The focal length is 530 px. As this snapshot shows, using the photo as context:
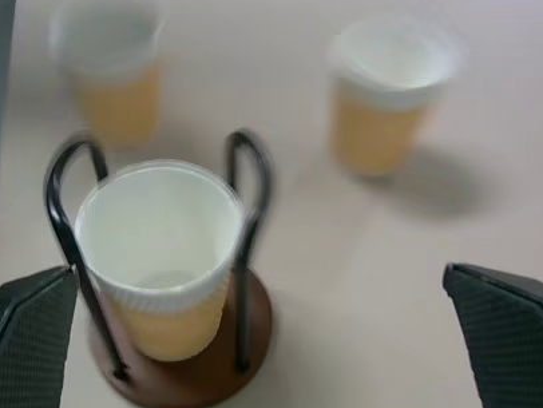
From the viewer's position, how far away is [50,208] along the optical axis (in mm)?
176

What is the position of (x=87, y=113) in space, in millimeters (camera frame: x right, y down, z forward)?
(-129, -64, 361)

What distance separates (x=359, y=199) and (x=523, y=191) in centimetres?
11.6

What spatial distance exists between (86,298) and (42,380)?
0.125 m

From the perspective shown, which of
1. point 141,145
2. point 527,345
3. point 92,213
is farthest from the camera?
point 141,145

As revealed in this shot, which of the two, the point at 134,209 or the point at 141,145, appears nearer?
the point at 134,209

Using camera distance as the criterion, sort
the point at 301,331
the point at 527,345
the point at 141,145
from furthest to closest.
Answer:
the point at 141,145 → the point at 301,331 → the point at 527,345

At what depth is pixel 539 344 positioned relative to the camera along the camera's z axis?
80 millimetres

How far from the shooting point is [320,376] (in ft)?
0.932

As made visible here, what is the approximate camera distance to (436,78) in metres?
0.325

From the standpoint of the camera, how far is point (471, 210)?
37.1cm

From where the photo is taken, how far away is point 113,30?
1.140 ft

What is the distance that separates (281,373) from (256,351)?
0.065 feet

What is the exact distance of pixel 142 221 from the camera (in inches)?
9.73

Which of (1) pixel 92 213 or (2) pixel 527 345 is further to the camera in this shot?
(1) pixel 92 213

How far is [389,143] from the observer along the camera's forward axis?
36.3 centimetres

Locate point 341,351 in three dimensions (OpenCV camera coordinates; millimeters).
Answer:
(38, 81, 294)

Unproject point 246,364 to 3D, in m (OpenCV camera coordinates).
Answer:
(-0.013, 0.083, 0.269)

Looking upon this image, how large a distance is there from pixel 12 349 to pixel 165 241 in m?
0.194

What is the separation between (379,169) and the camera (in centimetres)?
38.3

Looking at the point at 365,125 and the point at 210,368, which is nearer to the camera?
the point at 210,368

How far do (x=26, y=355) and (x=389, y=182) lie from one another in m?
0.330

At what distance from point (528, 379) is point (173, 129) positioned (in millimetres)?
340
